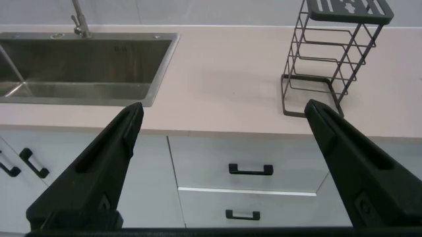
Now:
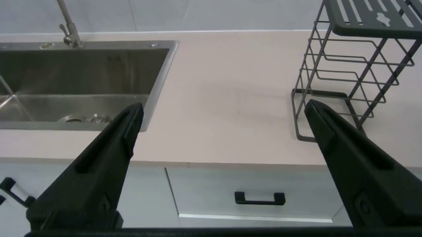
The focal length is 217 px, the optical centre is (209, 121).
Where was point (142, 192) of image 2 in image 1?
[146, 163]
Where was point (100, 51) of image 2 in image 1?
[107, 41]
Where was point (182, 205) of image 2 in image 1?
[181, 178]
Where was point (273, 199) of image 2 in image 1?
[262, 170]
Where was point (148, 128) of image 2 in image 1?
[152, 104]
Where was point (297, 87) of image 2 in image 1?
[285, 72]
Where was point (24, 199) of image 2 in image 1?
[39, 170]
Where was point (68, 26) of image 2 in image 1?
[78, 17]
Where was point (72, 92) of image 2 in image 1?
[79, 80]
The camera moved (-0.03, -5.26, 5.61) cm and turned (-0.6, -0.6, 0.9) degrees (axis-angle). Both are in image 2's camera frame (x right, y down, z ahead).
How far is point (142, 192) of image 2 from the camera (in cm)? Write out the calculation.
Same point in image 1: (146, 163)
Lens distortion: small
With the camera's turn undone = (146, 163) rotated by (0.6, 0.6, -0.9) degrees = (149, 161)
Shift in y = 161 - 192 = -31 px
Pixels from centre = 161 - 121 = 40 px
Depth = (focal length * move down - pixels from centre * move ahead) / shift = (217 * (-5.26) - 40 * 5.61) / (-31) = (-1141.42 - 224.4) / (-31) = -1365.82 / (-31) = 44.1 cm
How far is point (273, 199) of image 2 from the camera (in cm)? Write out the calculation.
Same point in image 1: (262, 170)
Lens distortion: small
With the camera's turn undone = (262, 170) rotated by (0.6, 0.6, -0.9) degrees = (265, 167)
Shift in y = 167 - 199 = -32 px
Pixels from centre = 167 - 121 = 46 px
Depth = (focal length * move down - pixels from centre * move ahead) / shift = (217 * (-5.26) - 46 * 5.61) / (-32) = (-1141.42 - 258.06) / (-32) = -1399.48 / (-32) = 43.7 cm
